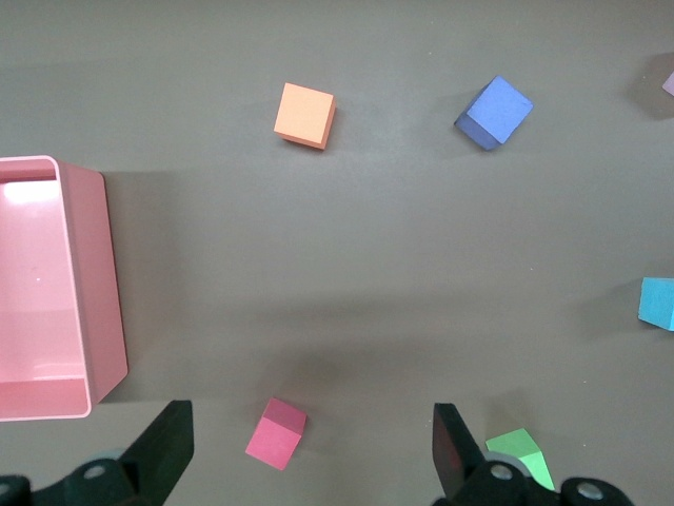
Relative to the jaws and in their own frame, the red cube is 3.0 in to the left, 8.1 in down and 14.1 in forward.
